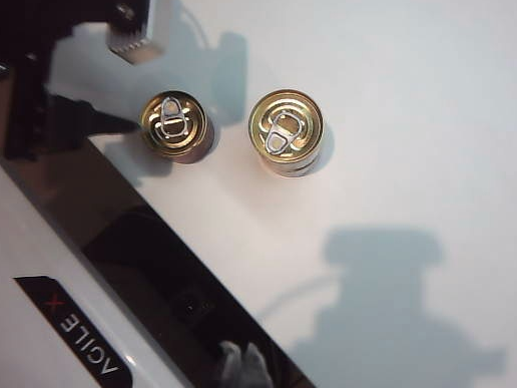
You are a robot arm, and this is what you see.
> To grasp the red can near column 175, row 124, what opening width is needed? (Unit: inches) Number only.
2.5
